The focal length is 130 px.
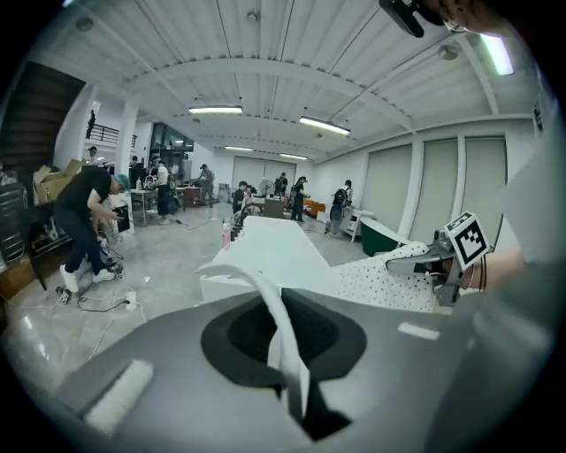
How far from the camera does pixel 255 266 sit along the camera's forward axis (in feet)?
2.543

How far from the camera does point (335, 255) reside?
97.20 inches

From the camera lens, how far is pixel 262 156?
525.5 cm

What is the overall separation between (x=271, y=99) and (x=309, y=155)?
10.744ft

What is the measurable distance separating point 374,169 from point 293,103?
2.839 metres

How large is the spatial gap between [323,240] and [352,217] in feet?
3.480

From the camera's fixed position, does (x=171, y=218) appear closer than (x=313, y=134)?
Yes

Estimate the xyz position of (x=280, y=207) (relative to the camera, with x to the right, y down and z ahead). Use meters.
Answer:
(0.047, -0.384, 3.176)

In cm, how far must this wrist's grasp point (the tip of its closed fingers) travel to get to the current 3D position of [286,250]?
95.9

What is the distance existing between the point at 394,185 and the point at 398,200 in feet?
1.308

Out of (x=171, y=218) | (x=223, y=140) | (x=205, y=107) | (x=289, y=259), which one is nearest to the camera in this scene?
(x=289, y=259)

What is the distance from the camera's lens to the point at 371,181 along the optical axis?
334.2 centimetres

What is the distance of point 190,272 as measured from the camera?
1.378 m

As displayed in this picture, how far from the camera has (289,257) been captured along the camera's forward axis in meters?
0.962

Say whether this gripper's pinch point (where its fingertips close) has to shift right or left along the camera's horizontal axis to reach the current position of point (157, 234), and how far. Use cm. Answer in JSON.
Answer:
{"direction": "left", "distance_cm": 240.9}

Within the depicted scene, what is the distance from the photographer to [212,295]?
59.8 centimetres

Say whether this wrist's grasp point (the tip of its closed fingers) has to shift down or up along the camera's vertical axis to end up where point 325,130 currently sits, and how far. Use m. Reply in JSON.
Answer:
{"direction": "up", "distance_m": 2.758}

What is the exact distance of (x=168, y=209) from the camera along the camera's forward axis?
2597 mm

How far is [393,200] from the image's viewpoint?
265.1cm

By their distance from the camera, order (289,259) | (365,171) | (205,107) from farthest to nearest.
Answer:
1. (365,171)
2. (205,107)
3. (289,259)

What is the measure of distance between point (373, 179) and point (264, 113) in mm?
3486

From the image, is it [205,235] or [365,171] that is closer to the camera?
[205,235]

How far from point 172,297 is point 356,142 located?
5385 millimetres

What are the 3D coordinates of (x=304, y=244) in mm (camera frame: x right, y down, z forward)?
(241, 199, 1217)

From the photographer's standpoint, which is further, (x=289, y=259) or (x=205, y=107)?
(x=205, y=107)

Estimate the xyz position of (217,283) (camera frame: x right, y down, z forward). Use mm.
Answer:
(-294, 292, 580)

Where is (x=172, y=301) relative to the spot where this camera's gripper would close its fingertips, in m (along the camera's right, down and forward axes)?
(-0.975, 0.660, 0.810)
